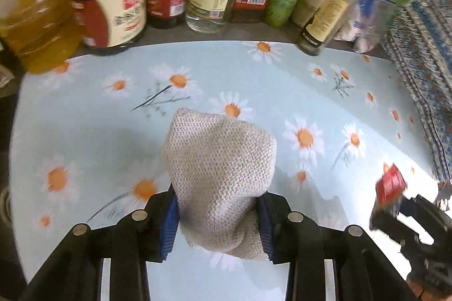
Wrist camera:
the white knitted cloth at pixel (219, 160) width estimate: 1.9 inches
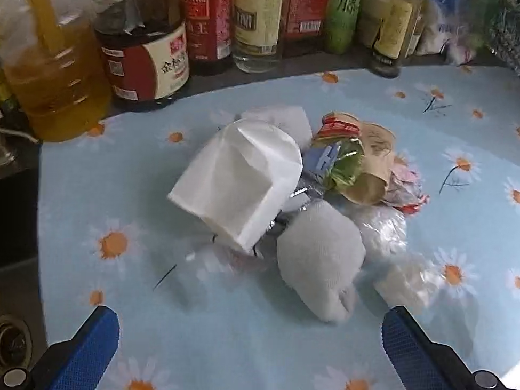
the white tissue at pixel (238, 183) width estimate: 2.8 inches
